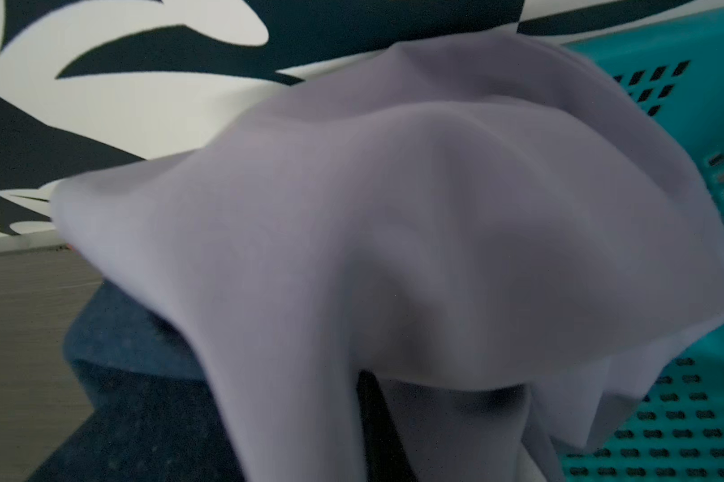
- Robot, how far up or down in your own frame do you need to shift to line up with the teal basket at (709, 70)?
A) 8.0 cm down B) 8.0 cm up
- B) 8.0 cm up
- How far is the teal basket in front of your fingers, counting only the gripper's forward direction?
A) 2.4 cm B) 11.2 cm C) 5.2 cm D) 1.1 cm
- B) 11.2 cm
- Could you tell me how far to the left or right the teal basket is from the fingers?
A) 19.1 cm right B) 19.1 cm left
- A) 19.1 cm right
